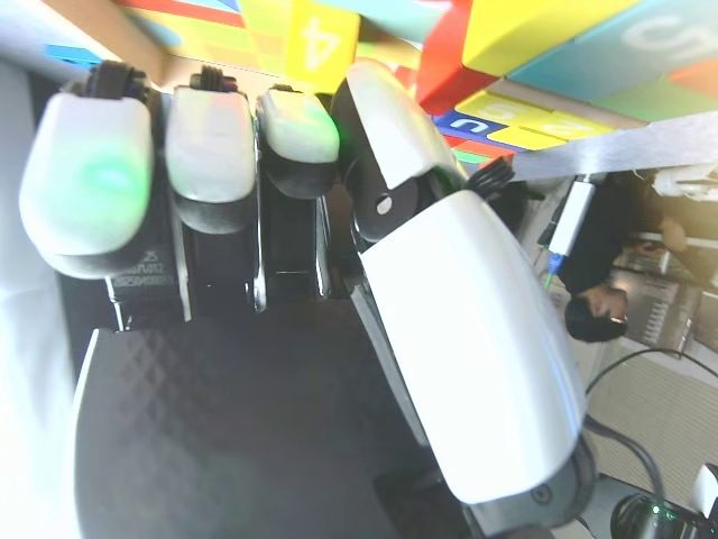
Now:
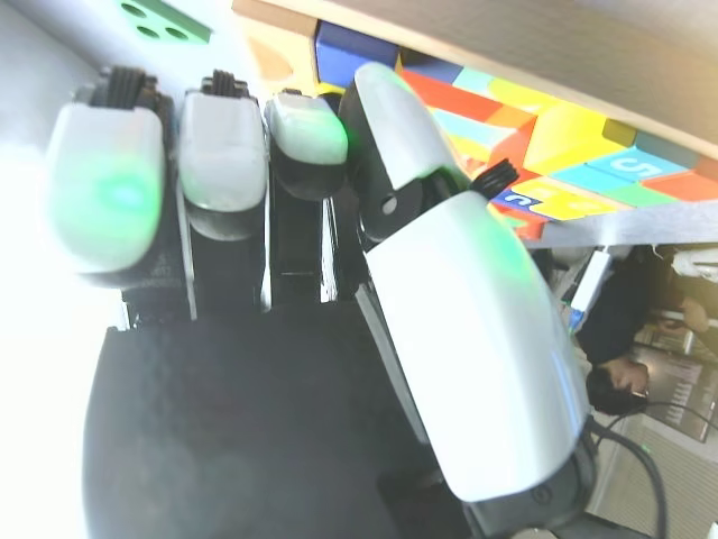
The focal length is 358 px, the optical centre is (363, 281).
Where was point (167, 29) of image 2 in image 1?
out of view
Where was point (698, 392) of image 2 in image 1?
[674, 310]
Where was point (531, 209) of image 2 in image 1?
[491, 138]
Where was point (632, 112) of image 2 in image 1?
out of view
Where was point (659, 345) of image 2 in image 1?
[636, 267]
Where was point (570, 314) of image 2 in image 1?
[548, 259]
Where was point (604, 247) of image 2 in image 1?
[585, 176]
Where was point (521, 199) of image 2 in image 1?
[474, 124]
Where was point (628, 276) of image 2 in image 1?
[607, 201]
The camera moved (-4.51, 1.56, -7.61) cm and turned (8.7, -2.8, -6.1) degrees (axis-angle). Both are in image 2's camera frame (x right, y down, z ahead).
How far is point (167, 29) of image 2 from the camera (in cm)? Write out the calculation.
In image 1: out of view, so can't triangulate
Depth by eye ≈ 19.8 cm
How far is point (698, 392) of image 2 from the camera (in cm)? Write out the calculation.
In image 1: (674, 310)
Lens distortion: too large to triangulate
Depth by eye ≈ 151.4 cm
